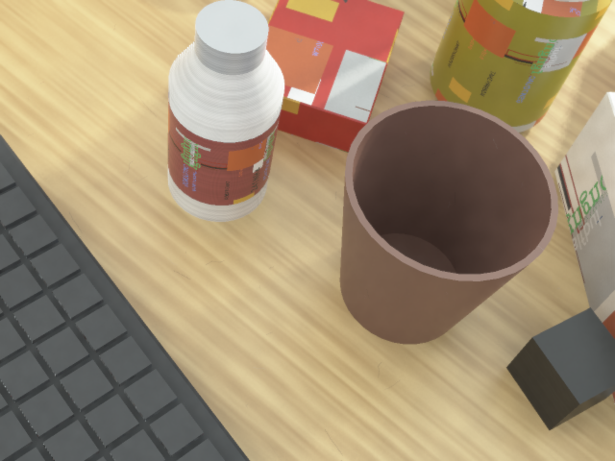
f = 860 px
The box located at (331, 64) appears at a camera distance of 18.1 in.
Measured point to point, the bottle located at (223, 113) and the block located at (567, 368) are 7.3 in apart.
In this photo, of the cup located at (438, 217) and the bottle located at (223, 113), the more distant one is the cup.
Seen from the camera, of the point at (374, 33) and the block located at (567, 368) the further one is the point at (374, 33).
The vector from the box located at (331, 64) to the cup located at (438, 217) has a length of 4.1 in.
